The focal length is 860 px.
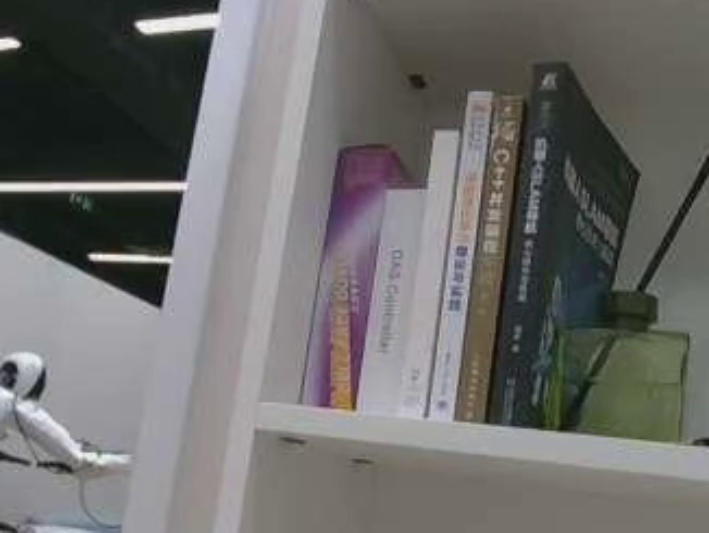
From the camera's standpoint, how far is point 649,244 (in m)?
0.719

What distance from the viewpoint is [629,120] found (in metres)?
0.760

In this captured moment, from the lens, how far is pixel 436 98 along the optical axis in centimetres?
80.7

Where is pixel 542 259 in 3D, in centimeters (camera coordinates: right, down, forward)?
(12.0, -0.3, 56.0)

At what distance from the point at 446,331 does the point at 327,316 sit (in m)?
0.090

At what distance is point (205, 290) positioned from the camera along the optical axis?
861 mm

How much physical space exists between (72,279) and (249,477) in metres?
4.461

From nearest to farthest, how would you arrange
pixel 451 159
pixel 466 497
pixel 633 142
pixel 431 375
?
pixel 431 375 → pixel 451 159 → pixel 466 497 → pixel 633 142

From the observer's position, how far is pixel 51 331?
4561 millimetres

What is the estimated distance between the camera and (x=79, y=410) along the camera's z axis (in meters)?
4.667

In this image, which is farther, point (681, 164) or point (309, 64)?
point (681, 164)

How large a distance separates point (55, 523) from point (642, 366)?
3801mm

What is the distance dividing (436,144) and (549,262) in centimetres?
11.4

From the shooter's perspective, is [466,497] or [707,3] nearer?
[707,3]

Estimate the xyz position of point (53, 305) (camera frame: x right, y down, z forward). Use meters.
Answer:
(-1.641, 0.214, 4.603)

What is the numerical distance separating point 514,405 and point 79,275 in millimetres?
4546

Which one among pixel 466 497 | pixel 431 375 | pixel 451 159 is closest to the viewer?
pixel 431 375

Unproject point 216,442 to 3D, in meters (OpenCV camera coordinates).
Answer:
(-0.136, 0.171, 0.815)

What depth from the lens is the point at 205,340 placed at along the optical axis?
85.2 centimetres

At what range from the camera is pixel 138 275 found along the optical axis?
6.848m

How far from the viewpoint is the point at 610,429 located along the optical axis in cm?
57.1

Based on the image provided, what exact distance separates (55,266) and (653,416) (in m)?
4.454

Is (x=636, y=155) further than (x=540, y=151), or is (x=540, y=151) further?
(x=636, y=155)
